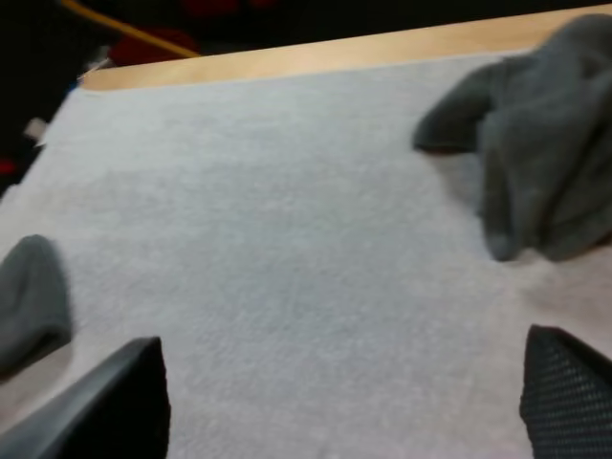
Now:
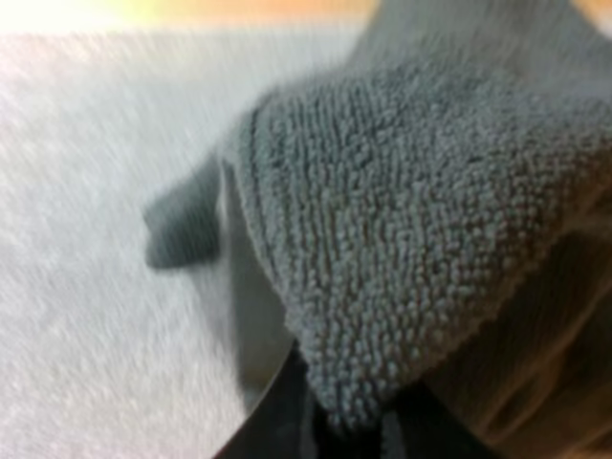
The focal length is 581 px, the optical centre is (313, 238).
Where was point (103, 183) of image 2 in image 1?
[390, 137]
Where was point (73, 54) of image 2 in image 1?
[373, 77]
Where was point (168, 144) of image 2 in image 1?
hidden
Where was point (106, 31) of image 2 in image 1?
[391, 62]
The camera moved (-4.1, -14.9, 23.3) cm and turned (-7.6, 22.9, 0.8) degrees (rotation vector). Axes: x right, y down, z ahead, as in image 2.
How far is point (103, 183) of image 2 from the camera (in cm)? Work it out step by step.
In image 1: (390, 137)
Lens distortion: small
Without the rotation = (390, 137) rotated by (7.6, -22.9, -0.8) degrees = (150, 51)
Parallax in y = 51 - 183 = -132 px
Pixels from centre = 51 - 238 = -187 px
Depth = (focal length × move down - pixels from centre × move ahead) / parallax = (581 × (-14.9) - (-187) × 23.3) / (-132) = (-8656.9 - (-4357.1)) / (-132) = -4299.8 / (-132) = 32.6 cm
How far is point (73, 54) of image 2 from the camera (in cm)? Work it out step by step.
In image 1: (373, 77)
Lens distortion: small
Without the rotation = (373, 77) rotated by (7.6, -22.9, -0.8) degrees = (129, -19)
Parallax in y = -19 - 54 = -73 px
Pixels from centre = -19 - 238 = -257 px
Depth = (focal length × move down - pixels from centre × move ahead) / parallax = (581 × (-14.9) - (-257) × 23.3) / (-73) = (-8656.9 - (-5988.1)) / (-73) = -2668.8 / (-73) = 36.6 cm
